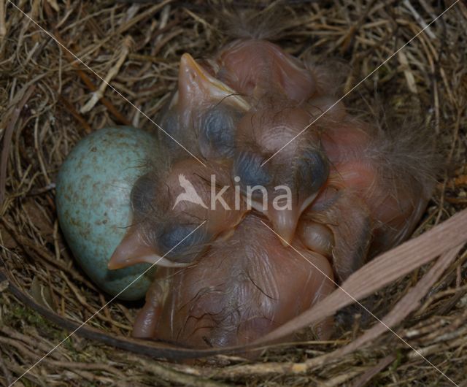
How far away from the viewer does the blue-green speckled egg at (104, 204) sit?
16.4 centimetres
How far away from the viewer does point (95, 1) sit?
19.2 centimetres
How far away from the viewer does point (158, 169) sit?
16.0 centimetres
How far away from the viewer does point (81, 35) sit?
19.2 centimetres
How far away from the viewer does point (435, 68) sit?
19.1 centimetres
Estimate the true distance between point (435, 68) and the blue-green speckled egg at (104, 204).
6.9 centimetres
